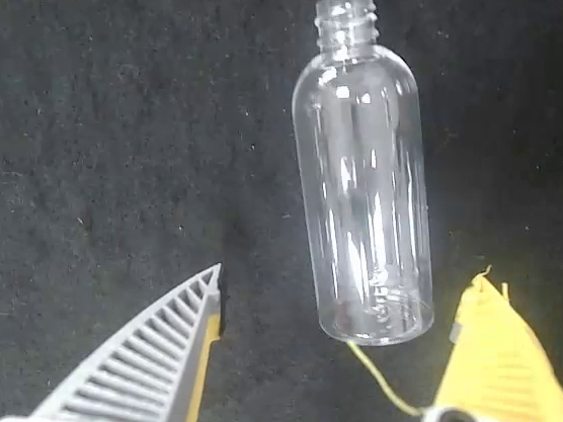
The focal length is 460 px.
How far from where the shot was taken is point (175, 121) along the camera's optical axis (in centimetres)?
19.0

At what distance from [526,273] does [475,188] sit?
3.8cm

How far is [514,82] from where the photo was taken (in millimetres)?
166

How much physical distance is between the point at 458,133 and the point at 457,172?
0.58 inches

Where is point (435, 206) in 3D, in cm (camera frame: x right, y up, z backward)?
(5.9, 0.2, -17.9)

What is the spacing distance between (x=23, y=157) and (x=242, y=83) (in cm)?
10.6

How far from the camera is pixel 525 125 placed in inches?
6.61

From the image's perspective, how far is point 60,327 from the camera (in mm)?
219

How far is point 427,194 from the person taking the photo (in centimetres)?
17.8

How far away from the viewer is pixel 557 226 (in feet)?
0.56

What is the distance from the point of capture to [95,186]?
0.20 metres

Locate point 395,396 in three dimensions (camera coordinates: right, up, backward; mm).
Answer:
(48, -79, -197)

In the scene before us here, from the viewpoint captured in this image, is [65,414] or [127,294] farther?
[127,294]

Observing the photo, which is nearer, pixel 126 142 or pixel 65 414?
pixel 65 414

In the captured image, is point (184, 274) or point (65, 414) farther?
point (184, 274)

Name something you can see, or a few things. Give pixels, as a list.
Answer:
- uncapped bottle [367,190]

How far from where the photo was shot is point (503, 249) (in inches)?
6.97

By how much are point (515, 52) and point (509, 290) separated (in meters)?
0.09
